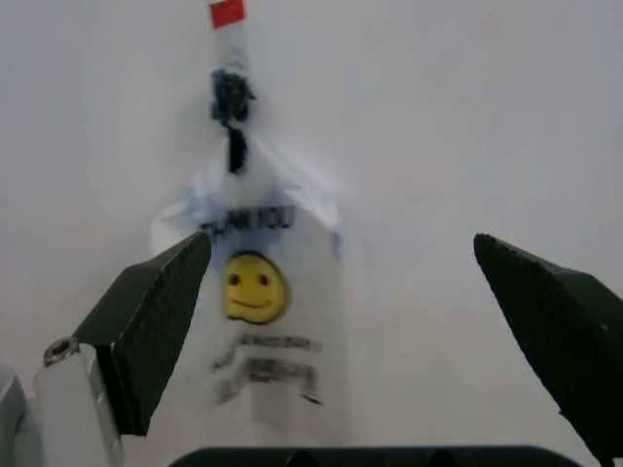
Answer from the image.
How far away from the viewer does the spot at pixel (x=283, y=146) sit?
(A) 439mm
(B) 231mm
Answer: (A) 439mm
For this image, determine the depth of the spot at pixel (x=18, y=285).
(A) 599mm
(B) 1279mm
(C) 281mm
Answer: (A) 599mm
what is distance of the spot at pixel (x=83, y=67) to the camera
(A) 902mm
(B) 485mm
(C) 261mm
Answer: (B) 485mm
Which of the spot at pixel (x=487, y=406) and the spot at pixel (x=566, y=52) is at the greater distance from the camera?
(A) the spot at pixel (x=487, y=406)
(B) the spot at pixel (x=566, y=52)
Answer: (A) the spot at pixel (x=487, y=406)
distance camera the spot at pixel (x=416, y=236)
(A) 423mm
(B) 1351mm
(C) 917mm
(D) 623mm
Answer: (A) 423mm
